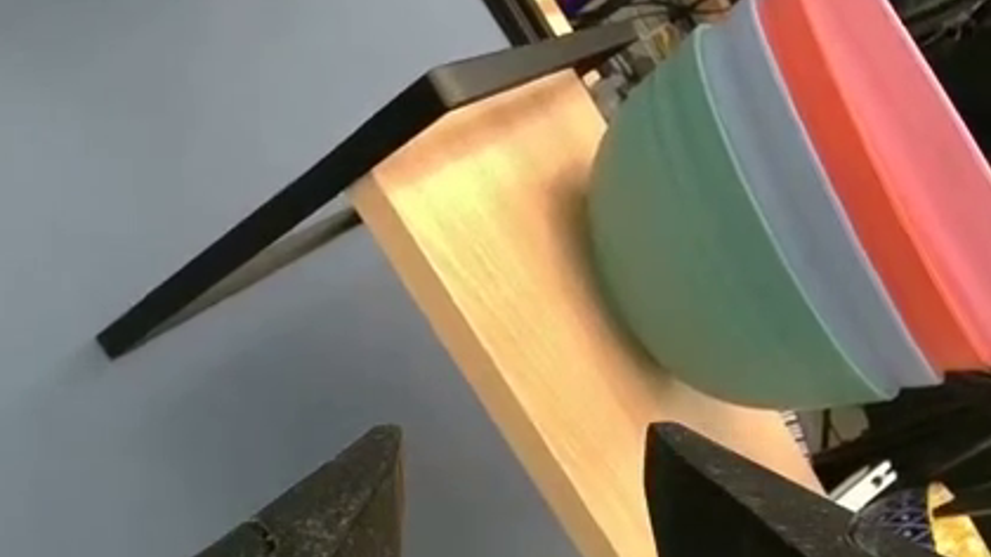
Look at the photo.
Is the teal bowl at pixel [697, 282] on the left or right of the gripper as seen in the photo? Right
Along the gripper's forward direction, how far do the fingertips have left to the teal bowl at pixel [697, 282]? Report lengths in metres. 0.142 meters
